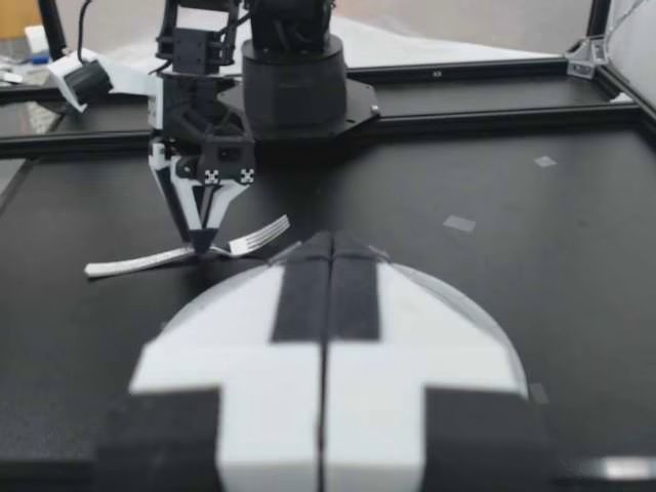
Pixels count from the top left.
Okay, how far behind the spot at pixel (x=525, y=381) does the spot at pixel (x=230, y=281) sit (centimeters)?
11.4 cm

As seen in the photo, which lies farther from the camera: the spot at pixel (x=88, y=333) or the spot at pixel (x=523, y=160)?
The spot at pixel (x=523, y=160)

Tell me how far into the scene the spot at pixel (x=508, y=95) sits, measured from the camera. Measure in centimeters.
93.0 cm

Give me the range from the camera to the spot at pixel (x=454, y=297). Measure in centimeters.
53.8 cm

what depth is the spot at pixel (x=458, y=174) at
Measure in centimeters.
73.4 cm

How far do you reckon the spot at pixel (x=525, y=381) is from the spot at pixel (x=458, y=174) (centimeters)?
32.3 cm

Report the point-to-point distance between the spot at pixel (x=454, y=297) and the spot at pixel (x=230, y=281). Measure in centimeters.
19.6 cm

